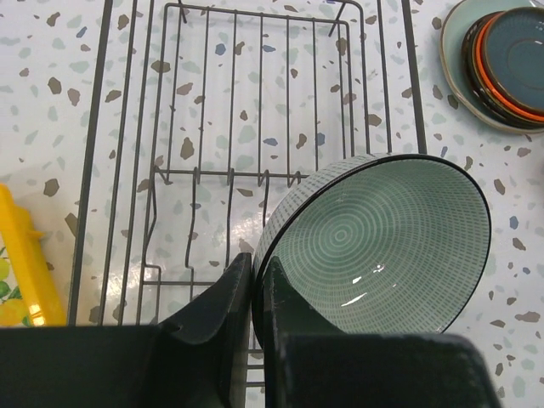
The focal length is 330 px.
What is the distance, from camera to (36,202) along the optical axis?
0.327m

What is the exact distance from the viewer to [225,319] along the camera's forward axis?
0.253ft

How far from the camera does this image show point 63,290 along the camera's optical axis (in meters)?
0.315

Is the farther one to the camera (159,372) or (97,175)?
(97,175)

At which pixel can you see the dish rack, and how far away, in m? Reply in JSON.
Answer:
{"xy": [110, 127], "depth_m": 0.351}

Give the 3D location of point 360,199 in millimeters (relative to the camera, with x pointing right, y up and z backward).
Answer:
(41, 4, -163)

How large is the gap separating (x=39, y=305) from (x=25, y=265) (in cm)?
3.4

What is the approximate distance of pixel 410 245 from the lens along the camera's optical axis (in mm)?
173

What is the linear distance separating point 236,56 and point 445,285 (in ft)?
1.100

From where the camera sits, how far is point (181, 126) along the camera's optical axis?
1.185 ft

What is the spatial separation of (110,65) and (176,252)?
0.728 feet

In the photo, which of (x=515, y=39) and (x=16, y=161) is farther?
(x=515, y=39)

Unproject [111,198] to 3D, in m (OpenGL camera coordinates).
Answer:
(-0.170, 0.008, -0.337)

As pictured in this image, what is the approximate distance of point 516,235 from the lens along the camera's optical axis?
0.389 meters

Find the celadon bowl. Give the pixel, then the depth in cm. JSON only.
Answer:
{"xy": [382, 246], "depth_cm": 17.9}

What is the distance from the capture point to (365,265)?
7.21 inches

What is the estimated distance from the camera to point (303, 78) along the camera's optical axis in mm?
392

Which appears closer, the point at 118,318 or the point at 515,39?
the point at 118,318

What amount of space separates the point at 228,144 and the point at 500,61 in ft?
1.079
